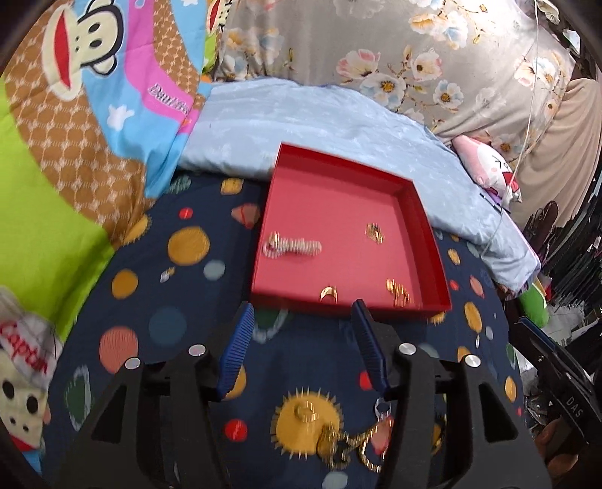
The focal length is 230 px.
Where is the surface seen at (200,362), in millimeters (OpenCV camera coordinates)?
(-37, 43, 72)

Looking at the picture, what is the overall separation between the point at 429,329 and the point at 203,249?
0.309m

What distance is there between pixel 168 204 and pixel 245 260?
15.9 centimetres

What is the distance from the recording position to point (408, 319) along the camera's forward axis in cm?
25.3

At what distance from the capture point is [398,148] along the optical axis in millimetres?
672

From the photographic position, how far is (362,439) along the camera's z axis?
0.156 meters

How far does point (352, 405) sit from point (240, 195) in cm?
32.5

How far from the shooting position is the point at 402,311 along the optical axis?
0.746 feet

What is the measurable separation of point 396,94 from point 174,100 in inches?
38.67

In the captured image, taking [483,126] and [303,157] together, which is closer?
[303,157]

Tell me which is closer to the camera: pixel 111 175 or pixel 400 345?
pixel 400 345

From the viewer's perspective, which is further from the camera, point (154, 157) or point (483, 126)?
point (483, 126)

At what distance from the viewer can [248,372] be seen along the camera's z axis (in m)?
0.184

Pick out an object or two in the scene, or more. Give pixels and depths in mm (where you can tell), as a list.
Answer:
- planet bedsheet (158, 286): 215 mm
- pearl bracelet (293, 246)
- red tray (429, 240): 306 mm

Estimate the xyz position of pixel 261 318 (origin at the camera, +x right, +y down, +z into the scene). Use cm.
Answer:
(-4.1, 7.5, 22.5)

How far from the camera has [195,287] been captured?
9.00 inches

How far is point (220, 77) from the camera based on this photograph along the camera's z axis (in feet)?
2.726

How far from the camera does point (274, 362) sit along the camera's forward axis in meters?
0.197
